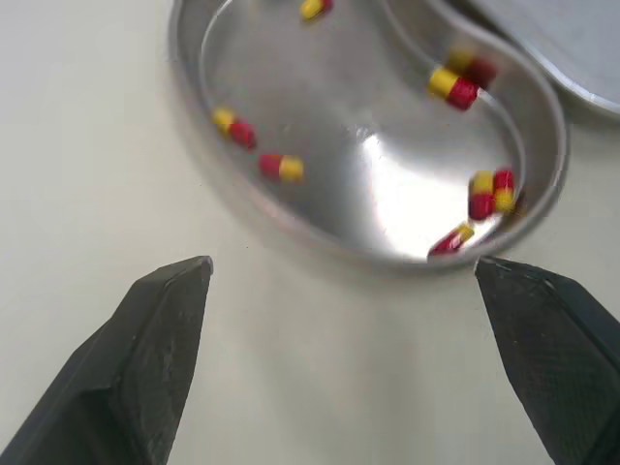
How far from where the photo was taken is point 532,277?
78mm

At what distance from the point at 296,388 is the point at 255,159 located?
0.317ft

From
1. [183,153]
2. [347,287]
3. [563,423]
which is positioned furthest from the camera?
[183,153]

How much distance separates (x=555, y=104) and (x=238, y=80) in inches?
5.44

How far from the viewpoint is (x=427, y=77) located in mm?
177

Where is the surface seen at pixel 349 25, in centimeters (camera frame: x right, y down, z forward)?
(1.7, -10.2, 19.0)

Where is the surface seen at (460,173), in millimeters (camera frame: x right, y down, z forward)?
(63, -24, 164)

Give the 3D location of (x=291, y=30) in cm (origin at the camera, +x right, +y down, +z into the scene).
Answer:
(-1.2, -10.1, 19.3)

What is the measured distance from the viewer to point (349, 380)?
13.9cm

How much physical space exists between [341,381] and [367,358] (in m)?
0.01

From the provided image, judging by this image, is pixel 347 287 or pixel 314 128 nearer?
pixel 347 287

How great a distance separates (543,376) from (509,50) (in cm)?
13.8

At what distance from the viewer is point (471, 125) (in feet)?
0.55

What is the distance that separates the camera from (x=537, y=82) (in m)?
0.15

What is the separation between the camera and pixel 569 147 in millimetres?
159

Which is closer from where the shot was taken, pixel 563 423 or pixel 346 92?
pixel 563 423

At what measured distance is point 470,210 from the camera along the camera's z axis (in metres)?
0.16

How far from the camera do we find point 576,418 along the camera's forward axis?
0.210ft

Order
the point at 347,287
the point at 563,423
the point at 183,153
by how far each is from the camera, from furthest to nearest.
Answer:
1. the point at 183,153
2. the point at 347,287
3. the point at 563,423

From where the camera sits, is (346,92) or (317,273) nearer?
(317,273)

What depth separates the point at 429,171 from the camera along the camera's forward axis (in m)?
0.17

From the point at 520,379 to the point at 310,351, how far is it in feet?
0.26

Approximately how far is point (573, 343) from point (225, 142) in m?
0.14
